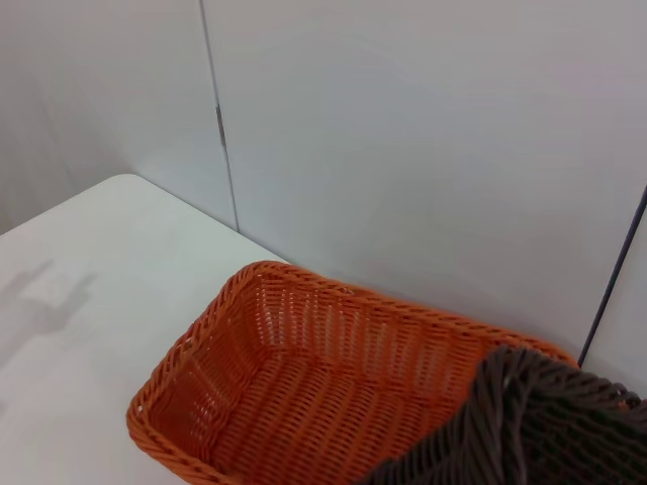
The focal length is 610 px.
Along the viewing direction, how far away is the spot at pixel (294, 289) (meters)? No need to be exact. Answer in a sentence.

The estimated depth of the spot at pixel (294, 289) from the camera is 0.57 m.

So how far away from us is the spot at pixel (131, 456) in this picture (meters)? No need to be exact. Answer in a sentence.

The spot at pixel (131, 456) lies at roughly 0.52 m from the camera.

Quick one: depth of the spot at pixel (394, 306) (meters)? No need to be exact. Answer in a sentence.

As far as I can tell, the spot at pixel (394, 306) is 0.54 m from the camera.

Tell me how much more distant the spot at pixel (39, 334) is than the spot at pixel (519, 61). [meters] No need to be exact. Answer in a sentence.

The spot at pixel (39, 334) is farther from the camera than the spot at pixel (519, 61) by 0.23 m.

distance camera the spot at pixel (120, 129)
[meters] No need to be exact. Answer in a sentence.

As far as I can tell, the spot at pixel (120, 129) is 0.75 m from the camera.

